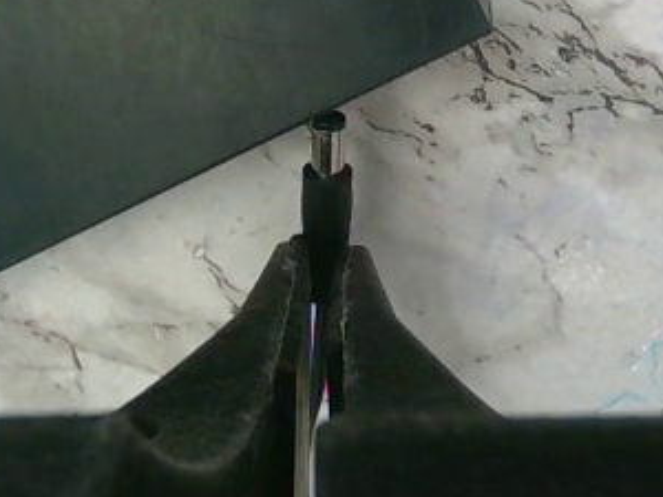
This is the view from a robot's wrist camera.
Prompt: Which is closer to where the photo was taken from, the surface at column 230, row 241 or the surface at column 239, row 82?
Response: surface at column 239, row 82

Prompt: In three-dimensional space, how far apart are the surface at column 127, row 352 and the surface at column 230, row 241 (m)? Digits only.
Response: 0.04

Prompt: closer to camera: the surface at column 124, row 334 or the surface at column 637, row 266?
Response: surface at column 637, row 266

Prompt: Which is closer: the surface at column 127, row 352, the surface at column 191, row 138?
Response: surface at column 191, row 138

